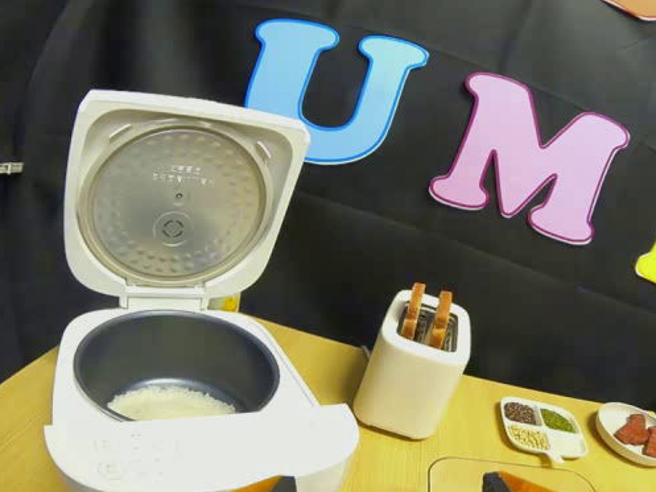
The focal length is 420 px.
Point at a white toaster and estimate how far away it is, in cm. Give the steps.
Location: (413, 383)
Edges: (372, 346), (459, 378)
Size in the image = sqrt((459 - 372)^2 + (378 - 346)^2) = 93 px
Real size: about 11.9 cm
Distance = focal length * real size / size in the image = 420 * 11.9 / 93 = 53.7 cm
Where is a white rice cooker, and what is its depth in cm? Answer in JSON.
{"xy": [199, 428], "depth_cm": 24.2}
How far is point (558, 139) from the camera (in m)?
0.696
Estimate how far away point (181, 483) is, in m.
0.204
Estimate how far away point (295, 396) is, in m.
0.376
